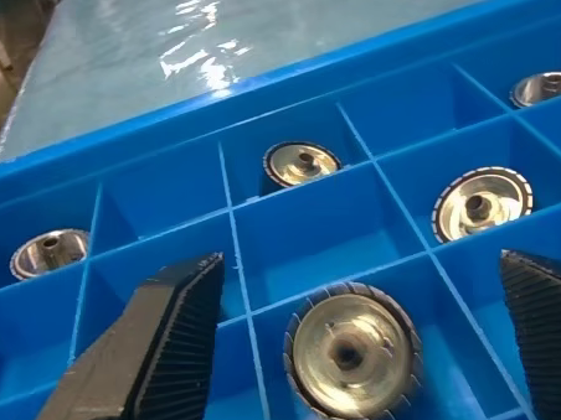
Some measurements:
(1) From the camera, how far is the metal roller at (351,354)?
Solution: 14 centimetres
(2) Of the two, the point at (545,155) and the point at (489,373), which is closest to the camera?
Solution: the point at (489,373)
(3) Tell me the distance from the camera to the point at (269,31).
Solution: 43 centimetres
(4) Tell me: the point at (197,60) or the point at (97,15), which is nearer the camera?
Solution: the point at (197,60)
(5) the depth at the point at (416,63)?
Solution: 20 centimetres
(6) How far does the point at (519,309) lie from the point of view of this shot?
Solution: 9 centimetres
